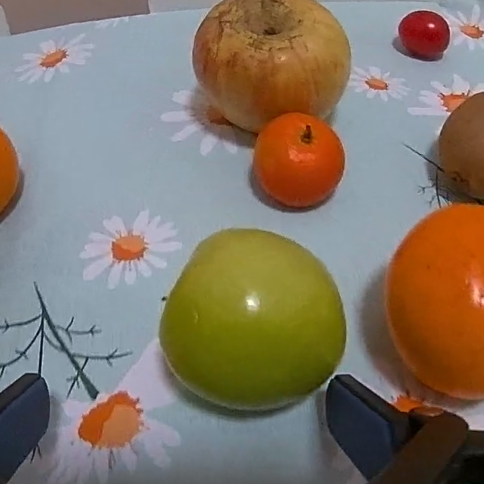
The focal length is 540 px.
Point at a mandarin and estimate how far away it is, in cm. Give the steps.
Location: (297, 160)
Opposite edges: (292, 210), (305, 114)
Size in pixels = √((305 - 292)² + (210 - 114)²) = 97 px
Real size ≈ 4.0 cm
Depth = focal length · real size / size in pixels = 540 · 4.0 / 97 = 22.3 cm
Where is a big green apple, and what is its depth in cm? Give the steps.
Location: (253, 317)
Opposite edges: (209, 403), (303, 246)
Size in pixels = √((303 - 209)² + (403 - 246)²) = 183 px
Real size ≈ 5.3 cm
Depth = focal length · real size / size in pixels = 540 · 5.3 / 183 = 15.6 cm
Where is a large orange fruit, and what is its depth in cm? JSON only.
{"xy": [473, 299], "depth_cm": 13.7}
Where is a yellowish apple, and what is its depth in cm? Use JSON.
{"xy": [271, 57], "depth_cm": 21.3}
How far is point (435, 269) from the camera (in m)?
0.146
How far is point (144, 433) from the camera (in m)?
0.168
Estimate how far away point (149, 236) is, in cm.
22.2
